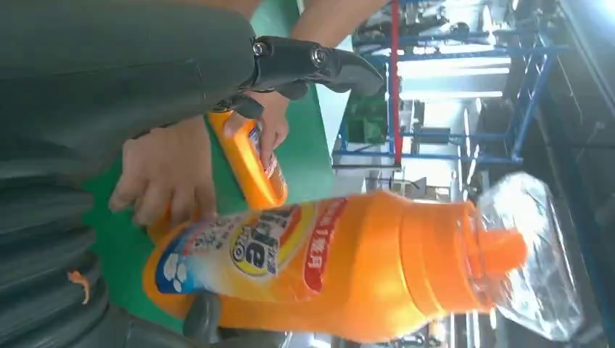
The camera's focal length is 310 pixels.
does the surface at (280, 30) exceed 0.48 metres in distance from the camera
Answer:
yes
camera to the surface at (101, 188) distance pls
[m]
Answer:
0.311
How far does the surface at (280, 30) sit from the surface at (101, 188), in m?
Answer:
0.558
